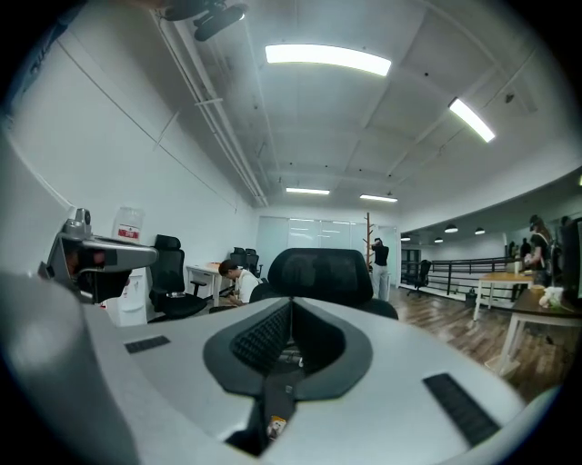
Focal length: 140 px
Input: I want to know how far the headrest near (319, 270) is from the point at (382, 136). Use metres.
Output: about 3.475 metres
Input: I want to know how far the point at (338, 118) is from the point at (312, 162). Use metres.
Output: about 1.477 metres
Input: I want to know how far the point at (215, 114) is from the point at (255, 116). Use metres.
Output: about 1.139 metres
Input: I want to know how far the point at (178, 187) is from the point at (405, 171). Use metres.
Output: about 5.285 metres
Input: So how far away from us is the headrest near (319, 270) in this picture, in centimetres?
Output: about 43.9 centimetres
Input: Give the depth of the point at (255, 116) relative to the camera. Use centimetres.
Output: about 220.3 centimetres
